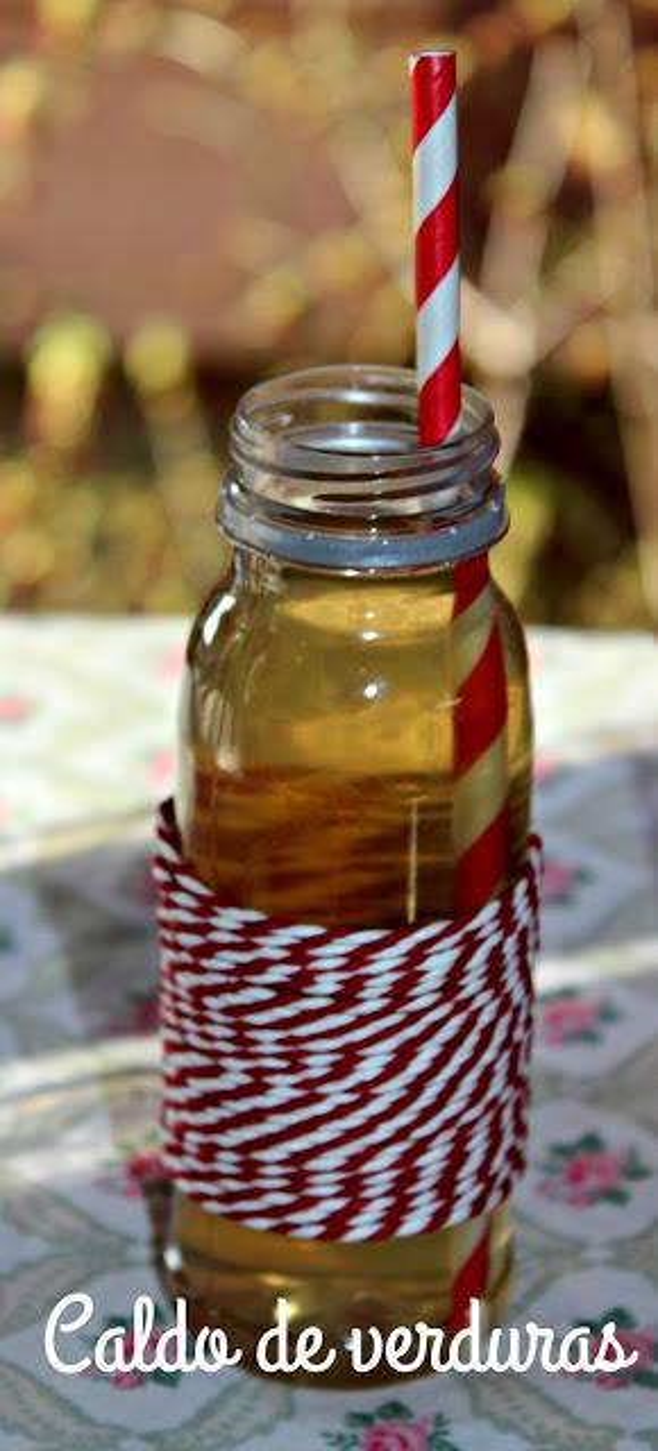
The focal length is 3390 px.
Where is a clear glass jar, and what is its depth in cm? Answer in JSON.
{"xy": [343, 756], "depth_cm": 48.9}
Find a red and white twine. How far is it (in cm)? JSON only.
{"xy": [341, 1059], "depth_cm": 48.9}
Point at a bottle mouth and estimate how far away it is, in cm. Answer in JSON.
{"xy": [359, 474], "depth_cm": 47.2}
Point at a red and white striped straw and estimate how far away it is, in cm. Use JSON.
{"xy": [473, 576], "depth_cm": 48.9}
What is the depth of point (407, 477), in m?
0.473
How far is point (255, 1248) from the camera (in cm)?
51.5
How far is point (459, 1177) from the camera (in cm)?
50.3
